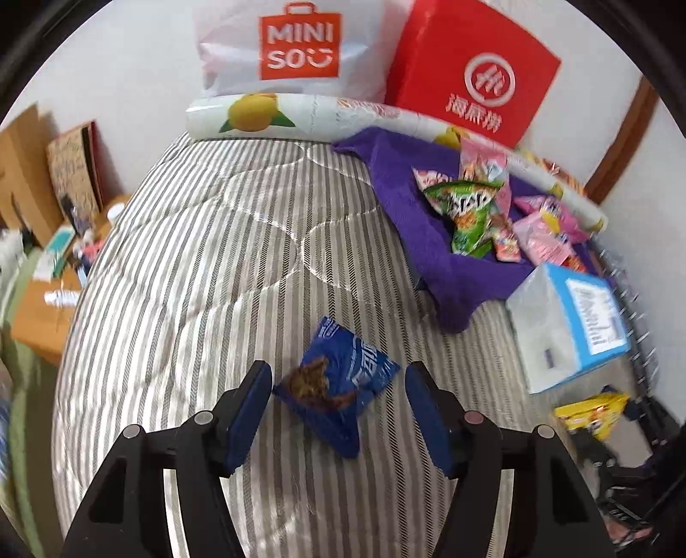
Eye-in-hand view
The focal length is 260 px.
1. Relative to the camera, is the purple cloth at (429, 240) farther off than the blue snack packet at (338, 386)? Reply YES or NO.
YES.
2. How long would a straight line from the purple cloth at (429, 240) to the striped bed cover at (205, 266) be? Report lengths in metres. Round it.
Around 0.15 metres.
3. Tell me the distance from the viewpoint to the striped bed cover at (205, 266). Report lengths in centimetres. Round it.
Around 16 centimetres.
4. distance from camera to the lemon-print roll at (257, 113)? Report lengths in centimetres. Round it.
Around 23 centimetres.
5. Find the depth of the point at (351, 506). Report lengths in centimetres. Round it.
Around 10 centimetres.
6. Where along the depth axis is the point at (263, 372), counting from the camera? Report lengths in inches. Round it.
Around 4 inches.
